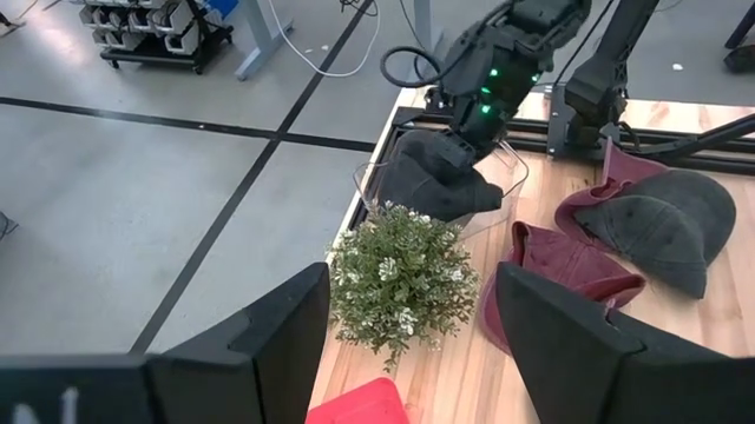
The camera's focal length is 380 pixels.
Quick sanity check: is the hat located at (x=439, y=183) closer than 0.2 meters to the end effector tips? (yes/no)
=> No.
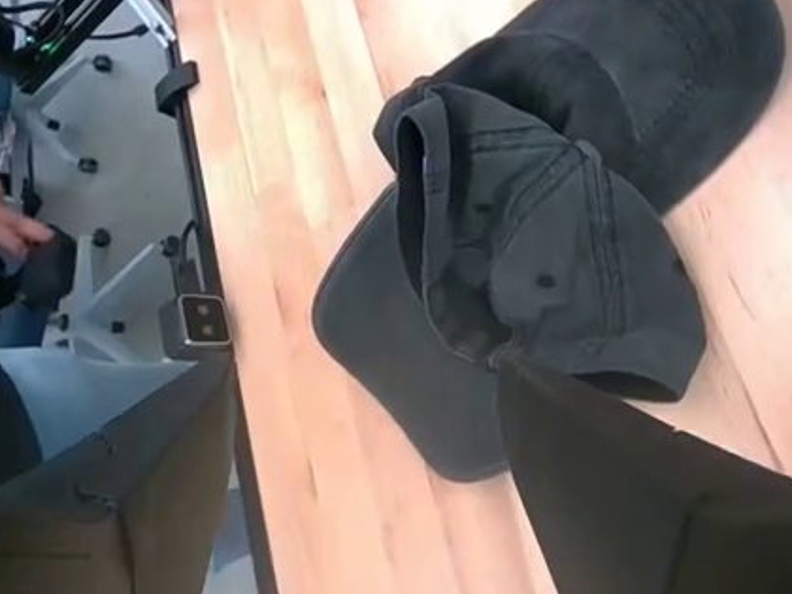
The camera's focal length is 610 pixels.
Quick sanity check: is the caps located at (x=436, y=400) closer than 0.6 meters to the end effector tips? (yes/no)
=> Yes.
